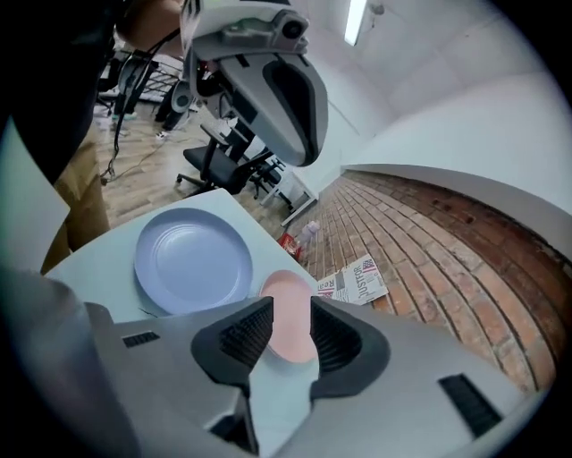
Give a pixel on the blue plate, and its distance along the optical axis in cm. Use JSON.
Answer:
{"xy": [193, 259], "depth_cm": 26.5}

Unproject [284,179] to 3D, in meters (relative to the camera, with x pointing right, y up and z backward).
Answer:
(-0.073, 0.869, -2.143)

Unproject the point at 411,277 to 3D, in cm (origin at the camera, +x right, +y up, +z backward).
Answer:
(40.0, -14.9, -34.2)

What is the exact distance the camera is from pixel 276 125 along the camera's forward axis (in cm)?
8.0

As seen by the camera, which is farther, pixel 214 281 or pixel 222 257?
pixel 222 257

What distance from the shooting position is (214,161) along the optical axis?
112.0 centimetres

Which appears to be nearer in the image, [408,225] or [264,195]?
[408,225]

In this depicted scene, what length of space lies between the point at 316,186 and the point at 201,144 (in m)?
2.531

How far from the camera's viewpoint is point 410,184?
26.50 inches

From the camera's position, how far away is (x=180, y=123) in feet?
6.093

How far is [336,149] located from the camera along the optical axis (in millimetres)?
2548

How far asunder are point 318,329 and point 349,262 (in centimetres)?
62.6

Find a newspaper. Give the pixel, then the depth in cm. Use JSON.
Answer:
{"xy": [353, 279], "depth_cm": 47.7}

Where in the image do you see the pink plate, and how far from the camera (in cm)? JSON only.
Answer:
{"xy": [288, 304], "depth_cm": 40.1}

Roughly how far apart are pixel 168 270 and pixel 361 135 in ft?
11.485

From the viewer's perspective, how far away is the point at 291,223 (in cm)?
249.2

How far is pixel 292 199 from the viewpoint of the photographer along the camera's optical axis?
3.308 m

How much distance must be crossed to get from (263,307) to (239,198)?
2129 mm

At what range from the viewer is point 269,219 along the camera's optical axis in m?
2.278

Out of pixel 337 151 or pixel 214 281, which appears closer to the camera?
pixel 214 281
